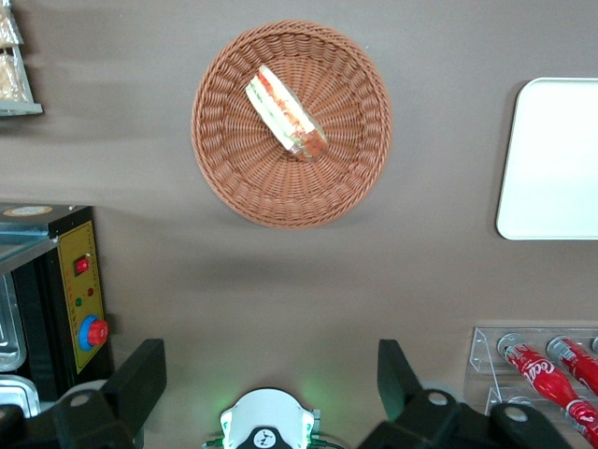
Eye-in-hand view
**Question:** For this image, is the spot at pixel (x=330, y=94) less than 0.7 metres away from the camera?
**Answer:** yes

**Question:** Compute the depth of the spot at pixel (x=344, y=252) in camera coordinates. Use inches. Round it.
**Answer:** 25 inches

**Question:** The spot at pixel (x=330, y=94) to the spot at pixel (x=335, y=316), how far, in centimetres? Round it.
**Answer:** 39 centimetres

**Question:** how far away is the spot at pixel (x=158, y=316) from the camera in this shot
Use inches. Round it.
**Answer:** 26 inches

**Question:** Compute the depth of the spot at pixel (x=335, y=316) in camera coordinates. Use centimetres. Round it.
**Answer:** 68 centimetres

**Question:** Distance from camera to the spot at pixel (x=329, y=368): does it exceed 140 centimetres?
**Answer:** no

